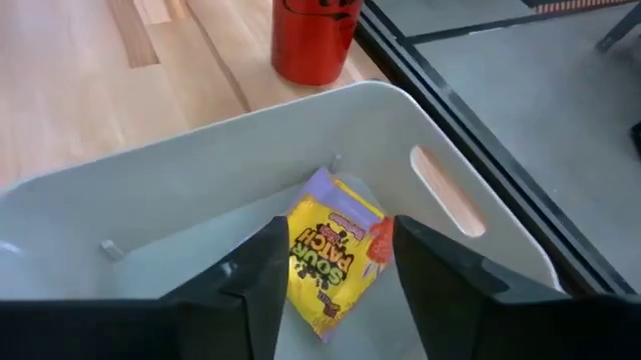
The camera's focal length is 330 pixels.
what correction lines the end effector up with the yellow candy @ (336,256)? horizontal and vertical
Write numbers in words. Left by zero centimetres, down by six centimetres.
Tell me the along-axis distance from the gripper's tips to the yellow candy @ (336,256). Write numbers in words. Seven centimetres.
